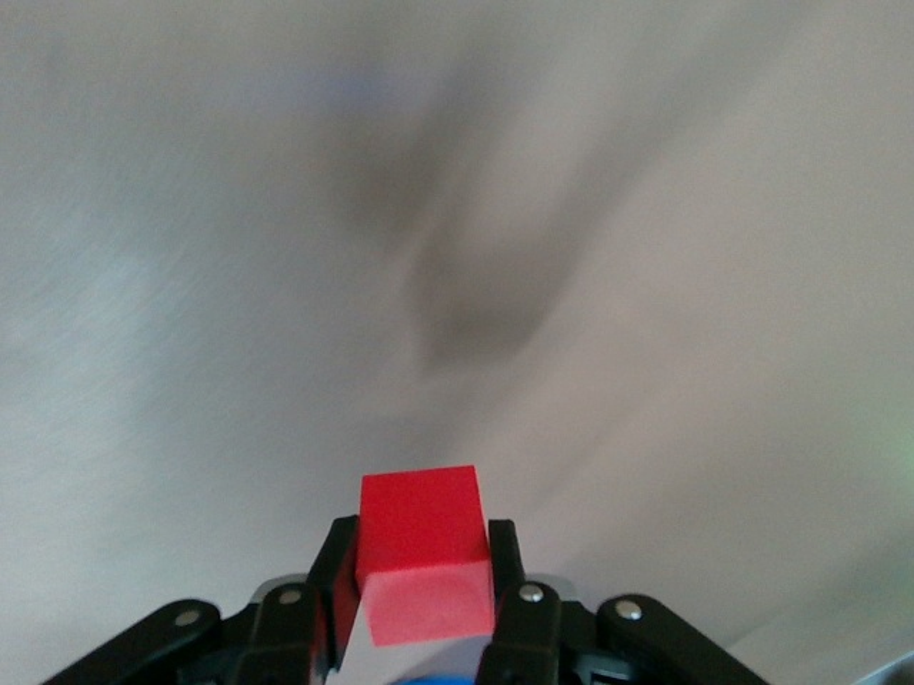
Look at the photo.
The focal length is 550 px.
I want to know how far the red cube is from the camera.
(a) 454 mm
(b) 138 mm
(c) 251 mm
b
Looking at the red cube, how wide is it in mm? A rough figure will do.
33 mm
